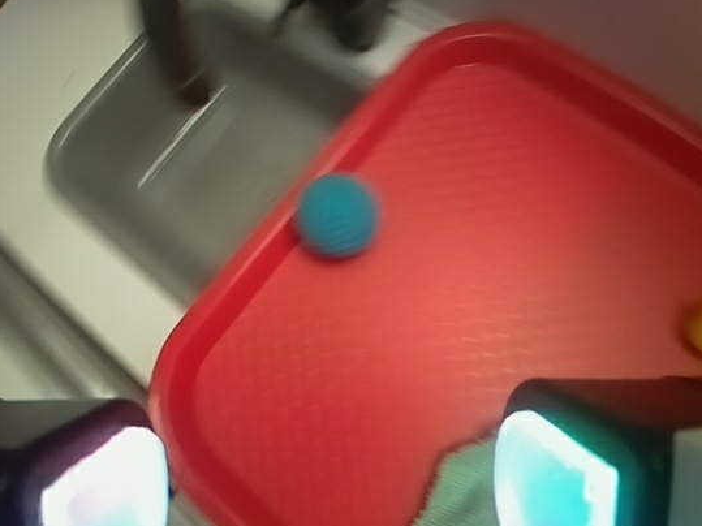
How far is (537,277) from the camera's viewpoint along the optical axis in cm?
25.3

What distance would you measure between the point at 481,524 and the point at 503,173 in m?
0.198

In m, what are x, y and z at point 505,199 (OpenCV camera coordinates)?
(0.093, -0.038, 0.265)

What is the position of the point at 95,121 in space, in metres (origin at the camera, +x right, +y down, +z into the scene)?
(-0.180, -0.101, 0.285)

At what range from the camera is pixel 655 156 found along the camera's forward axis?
267 millimetres

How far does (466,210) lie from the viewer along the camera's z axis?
0.264m

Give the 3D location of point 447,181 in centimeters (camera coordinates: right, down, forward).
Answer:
(5.9, -5.0, 26.9)

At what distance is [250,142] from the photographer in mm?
294

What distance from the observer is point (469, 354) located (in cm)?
24.4

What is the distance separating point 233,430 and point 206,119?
0.696 feet

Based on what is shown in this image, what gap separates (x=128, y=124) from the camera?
291 millimetres

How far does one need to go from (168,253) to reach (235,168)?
73 millimetres

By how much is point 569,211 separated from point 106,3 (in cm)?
36.6

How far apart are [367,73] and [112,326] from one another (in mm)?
239

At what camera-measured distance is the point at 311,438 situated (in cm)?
23.5

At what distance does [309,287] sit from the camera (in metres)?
0.256

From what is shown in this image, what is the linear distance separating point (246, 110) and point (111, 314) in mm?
167

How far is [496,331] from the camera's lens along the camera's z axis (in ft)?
0.809
